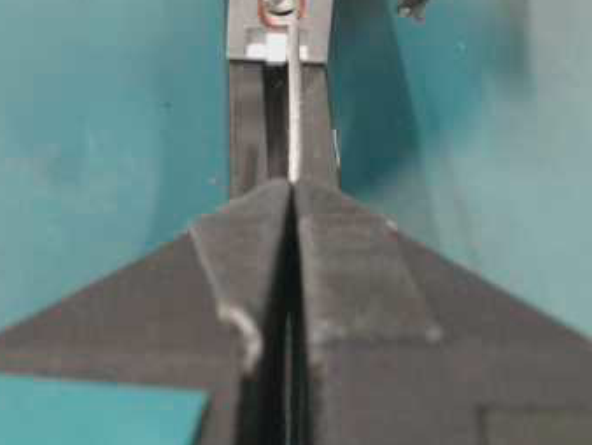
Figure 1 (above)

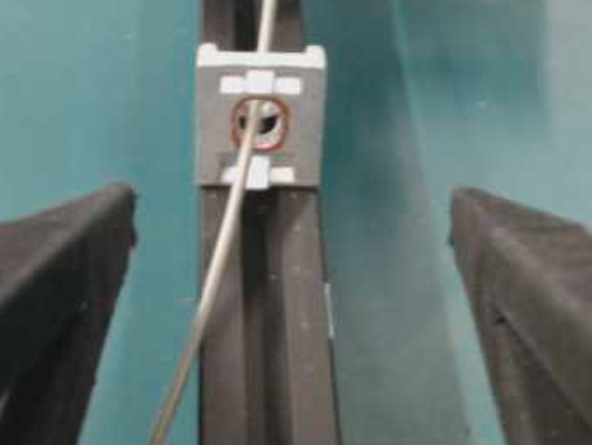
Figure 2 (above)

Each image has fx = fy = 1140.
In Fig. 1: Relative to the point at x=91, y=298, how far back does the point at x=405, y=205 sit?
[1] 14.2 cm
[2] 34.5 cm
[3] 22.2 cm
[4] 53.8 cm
[1] 14.2 cm
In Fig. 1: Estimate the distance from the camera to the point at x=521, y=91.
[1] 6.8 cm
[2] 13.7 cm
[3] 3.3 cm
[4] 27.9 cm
[4] 27.9 cm
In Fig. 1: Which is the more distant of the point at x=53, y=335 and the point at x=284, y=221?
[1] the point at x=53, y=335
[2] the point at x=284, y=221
[2] the point at x=284, y=221
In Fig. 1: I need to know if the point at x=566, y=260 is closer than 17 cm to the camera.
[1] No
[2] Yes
[1] No
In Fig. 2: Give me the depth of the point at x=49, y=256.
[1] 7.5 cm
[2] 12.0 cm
[2] 12.0 cm
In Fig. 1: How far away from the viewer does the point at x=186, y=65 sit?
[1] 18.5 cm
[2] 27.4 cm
[2] 27.4 cm
